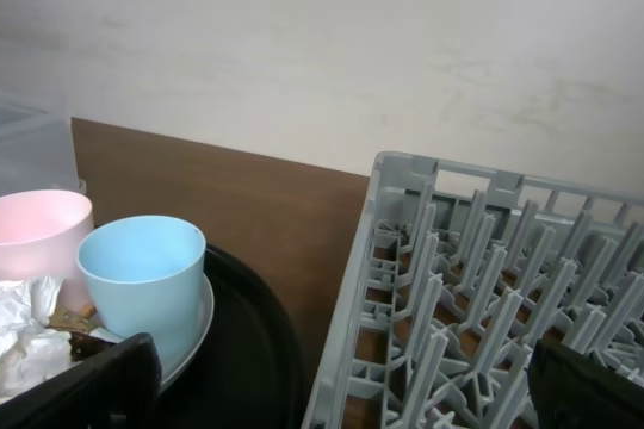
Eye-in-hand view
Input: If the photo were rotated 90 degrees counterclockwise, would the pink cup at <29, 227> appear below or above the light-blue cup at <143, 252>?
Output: below
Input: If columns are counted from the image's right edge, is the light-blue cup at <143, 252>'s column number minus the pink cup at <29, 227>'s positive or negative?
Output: negative
